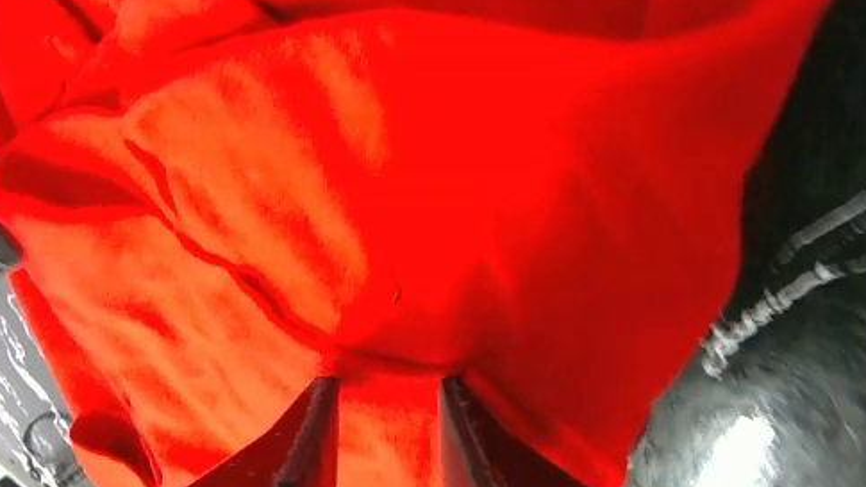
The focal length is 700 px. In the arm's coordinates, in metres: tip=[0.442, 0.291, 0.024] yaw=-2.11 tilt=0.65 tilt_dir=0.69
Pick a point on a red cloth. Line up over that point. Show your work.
Red cloth: pixel (390, 127)
Going straight down, the gripper lands at: (386, 391)
Offset right in the picture ≈ 0.004 m
Offset up in the picture ≈ 0.062 m
Picture right, in the arm's axes = (cos(yaw), sin(yaw)) = (cos(-2.11), sin(-2.11)) = (-0.513, -0.858)
Picture up, in the arm's axes = (-sin(yaw), cos(yaw)) = (0.858, -0.513)
Move = offset right × picture right + offset up × picture up = 0.004 × (-0.513, -0.858) + 0.062 × (0.858, -0.513) = (0.051, -0.035) m
Goal = tip + move = (0.442, 0.291) + (0.051, -0.035) = (0.493, 0.256) m
Length of the move = √(0.051² + (-0.035)²) = 0.062 m
Lined up to begin with (within 0.02 m)? 0.062 ≥ 0.02, so no
